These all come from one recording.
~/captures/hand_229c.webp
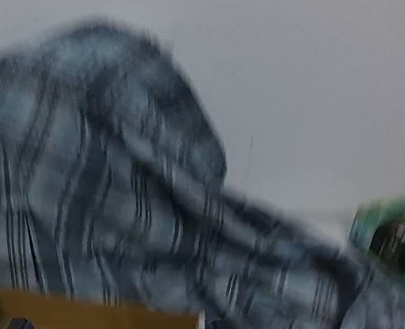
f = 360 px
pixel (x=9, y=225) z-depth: 27.5 centimeters.
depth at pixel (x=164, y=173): 26.5 centimeters.
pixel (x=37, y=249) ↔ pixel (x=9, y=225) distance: 3.4 centimeters.
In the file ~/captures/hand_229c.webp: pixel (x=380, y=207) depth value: 39.7 centimeters.
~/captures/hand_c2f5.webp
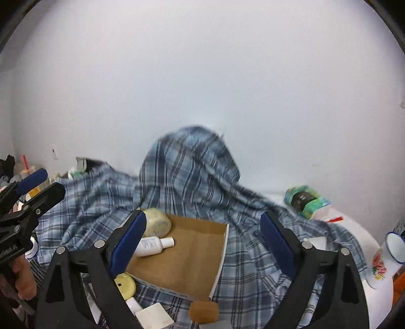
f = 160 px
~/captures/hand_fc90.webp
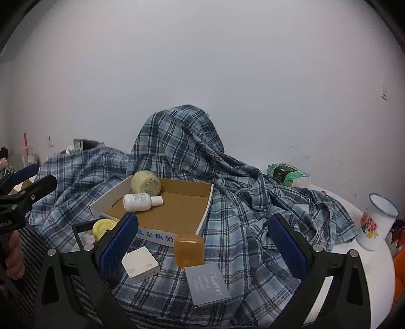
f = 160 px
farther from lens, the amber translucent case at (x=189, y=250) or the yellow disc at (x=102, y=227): The yellow disc.
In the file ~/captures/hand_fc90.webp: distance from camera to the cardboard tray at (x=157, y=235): 23.4 centimeters.
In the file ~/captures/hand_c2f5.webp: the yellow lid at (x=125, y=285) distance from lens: 18.7 centimeters.
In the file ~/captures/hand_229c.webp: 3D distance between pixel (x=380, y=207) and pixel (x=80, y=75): 35.3 centimeters.
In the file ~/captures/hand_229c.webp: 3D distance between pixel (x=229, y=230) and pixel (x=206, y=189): 3.7 centimeters.
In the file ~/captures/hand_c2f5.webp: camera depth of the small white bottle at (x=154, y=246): 27.8 centimeters.
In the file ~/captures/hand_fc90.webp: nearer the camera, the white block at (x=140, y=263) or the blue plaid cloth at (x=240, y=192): The white block.
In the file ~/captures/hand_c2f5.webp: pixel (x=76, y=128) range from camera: 56.5 centimeters.
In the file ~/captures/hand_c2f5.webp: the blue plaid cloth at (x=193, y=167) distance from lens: 36.8 centimeters.
